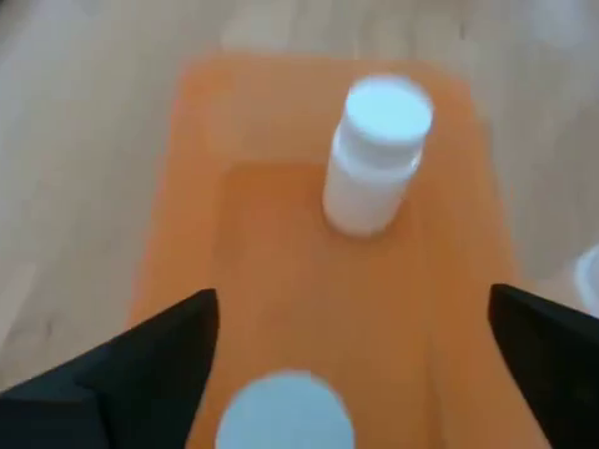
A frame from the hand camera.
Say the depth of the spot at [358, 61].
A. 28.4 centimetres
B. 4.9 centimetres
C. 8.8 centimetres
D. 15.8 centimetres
A.

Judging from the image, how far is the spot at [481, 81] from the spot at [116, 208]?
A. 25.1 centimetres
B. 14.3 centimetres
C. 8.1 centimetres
A.

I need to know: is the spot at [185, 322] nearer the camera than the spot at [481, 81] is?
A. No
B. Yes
B.

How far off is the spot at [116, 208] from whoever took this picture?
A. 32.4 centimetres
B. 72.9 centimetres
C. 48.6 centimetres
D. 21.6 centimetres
D.

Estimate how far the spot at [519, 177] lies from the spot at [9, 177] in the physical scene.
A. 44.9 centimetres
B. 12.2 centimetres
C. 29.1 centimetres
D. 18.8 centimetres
C.

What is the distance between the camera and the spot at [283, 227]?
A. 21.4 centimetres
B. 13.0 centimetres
A.

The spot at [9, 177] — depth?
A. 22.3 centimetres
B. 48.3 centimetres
A.

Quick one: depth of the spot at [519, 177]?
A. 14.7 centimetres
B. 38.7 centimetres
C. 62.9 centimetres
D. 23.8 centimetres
D.

